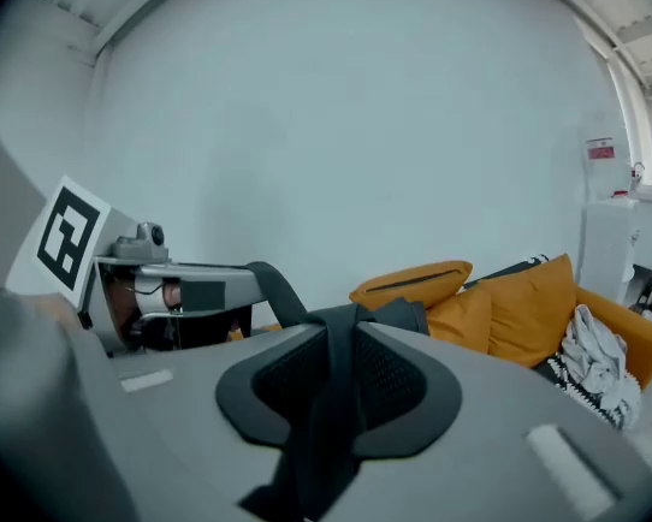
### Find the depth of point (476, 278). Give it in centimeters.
57.6

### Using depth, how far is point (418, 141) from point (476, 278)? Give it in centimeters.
56.3

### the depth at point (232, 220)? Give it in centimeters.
61.8

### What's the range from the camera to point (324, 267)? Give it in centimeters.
62.9

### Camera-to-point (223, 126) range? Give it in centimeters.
51.6

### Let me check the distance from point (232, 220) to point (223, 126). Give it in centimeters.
35.0

